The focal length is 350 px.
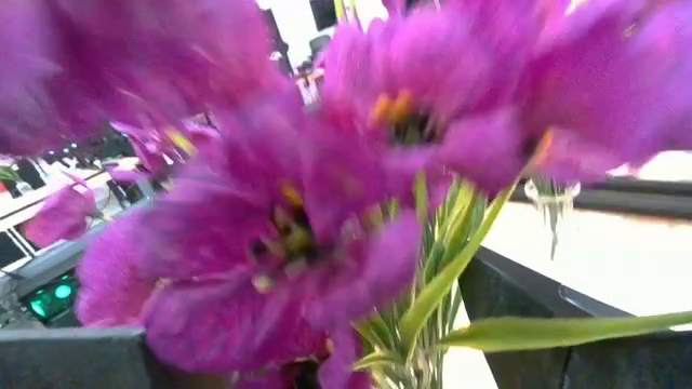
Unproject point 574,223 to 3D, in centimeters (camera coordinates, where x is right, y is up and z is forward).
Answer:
(31.8, -3.6, 49.1)

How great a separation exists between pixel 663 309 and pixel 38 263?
2602 millimetres

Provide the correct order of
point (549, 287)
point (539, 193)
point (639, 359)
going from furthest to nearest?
point (539, 193)
point (549, 287)
point (639, 359)

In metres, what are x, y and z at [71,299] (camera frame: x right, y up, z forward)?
(-1.588, -0.585, 1.981)

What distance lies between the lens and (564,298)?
6.9 centimetres

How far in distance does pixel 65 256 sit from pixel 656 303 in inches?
100.42

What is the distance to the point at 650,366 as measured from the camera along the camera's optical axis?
0.147 feet

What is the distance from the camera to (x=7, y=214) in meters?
1.920

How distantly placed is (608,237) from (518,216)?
12.0cm

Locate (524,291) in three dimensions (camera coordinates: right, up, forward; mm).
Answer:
(36, -19, 71)

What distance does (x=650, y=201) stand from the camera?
1.508ft

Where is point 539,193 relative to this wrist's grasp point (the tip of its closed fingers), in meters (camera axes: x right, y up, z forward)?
(0.182, 0.023, 0.244)

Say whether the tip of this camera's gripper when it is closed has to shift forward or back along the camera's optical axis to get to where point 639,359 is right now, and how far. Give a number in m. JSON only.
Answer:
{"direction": "back", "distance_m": 0.063}

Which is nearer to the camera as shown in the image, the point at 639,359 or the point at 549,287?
the point at 639,359

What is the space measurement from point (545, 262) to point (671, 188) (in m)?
0.223

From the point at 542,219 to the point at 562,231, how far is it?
2.5cm

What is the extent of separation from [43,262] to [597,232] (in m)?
2.541

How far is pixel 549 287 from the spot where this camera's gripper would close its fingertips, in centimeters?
4.9

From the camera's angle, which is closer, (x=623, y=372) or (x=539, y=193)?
(x=623, y=372)

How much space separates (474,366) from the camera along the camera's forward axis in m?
0.355

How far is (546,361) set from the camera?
6.7 centimetres

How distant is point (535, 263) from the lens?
0.443 meters

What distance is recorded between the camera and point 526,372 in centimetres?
7.3

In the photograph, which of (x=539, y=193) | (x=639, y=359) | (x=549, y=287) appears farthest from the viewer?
(x=539, y=193)

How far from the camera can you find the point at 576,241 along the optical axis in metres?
0.459
